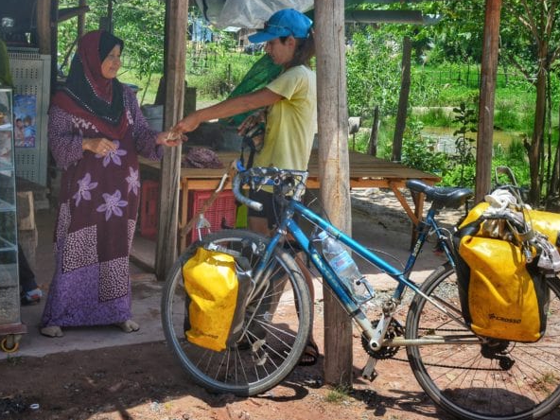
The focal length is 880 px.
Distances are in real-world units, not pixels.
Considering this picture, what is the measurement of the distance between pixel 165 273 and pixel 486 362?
8.84ft

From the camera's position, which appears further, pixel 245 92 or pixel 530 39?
pixel 530 39

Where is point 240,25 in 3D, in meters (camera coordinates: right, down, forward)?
(-0.28, -1.32, 6.26)

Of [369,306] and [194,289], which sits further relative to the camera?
[369,306]

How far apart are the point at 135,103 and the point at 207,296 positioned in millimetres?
1553

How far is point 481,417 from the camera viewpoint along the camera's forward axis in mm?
4528

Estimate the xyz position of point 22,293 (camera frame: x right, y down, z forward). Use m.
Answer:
(-1.78, 0.58, 6.08)

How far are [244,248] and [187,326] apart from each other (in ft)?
1.73

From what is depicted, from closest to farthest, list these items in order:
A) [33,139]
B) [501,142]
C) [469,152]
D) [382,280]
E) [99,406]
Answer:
[99,406]
[382,280]
[33,139]
[469,152]
[501,142]

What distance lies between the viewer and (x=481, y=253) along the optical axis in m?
4.18

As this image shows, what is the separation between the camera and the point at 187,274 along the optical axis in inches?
184

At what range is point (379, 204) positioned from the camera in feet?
36.8

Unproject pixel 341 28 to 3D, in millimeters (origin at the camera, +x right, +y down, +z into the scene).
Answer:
(335, -979, 4744)

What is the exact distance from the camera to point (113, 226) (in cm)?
549

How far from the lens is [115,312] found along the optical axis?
5630mm

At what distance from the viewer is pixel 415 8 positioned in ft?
36.8

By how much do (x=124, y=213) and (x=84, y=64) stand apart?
0.96m

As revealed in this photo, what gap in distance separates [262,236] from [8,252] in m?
1.54

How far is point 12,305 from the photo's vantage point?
5.17 meters

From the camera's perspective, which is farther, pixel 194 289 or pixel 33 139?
pixel 33 139

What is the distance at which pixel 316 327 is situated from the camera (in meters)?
6.00

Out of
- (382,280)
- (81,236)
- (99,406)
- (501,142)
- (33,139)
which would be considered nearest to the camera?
(99,406)

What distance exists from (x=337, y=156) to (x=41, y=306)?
2533mm
